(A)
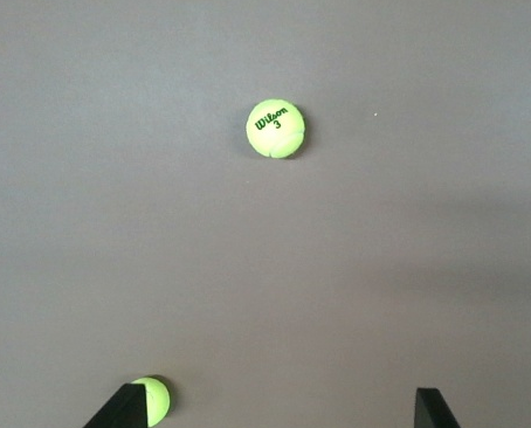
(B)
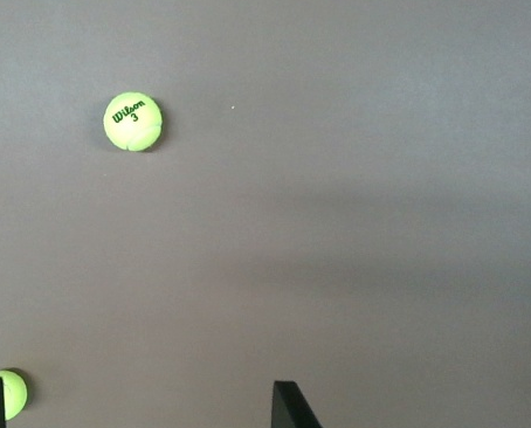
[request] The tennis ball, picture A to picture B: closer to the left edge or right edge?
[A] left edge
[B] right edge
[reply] A
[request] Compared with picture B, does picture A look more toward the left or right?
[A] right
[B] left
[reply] B
